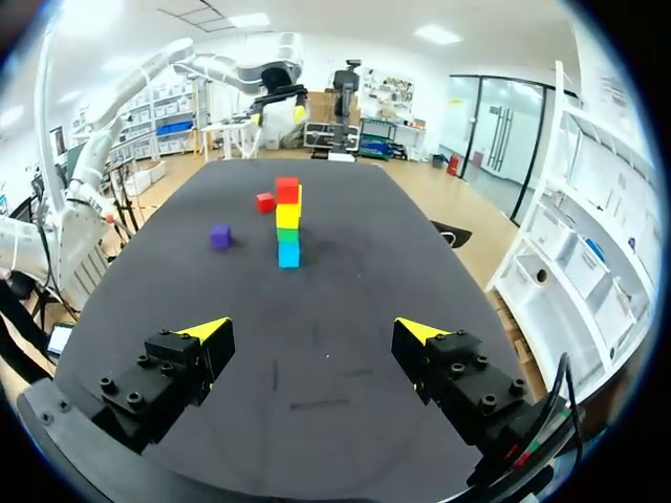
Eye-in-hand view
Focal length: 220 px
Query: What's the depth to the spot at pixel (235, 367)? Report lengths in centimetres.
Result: 19.8 centimeters.
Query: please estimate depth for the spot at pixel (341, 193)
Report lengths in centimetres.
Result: 56.9 centimeters.
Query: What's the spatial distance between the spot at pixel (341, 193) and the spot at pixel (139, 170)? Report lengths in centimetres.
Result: 354.2 centimeters.
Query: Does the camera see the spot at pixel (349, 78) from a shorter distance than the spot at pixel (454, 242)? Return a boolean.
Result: False
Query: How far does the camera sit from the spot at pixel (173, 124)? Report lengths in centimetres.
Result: 334.0 centimeters.
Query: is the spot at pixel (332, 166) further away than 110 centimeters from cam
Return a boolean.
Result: False
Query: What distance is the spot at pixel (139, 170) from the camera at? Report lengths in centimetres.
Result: 242.4 centimeters.
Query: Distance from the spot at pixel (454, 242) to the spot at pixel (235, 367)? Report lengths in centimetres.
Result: 102.4 centimeters.
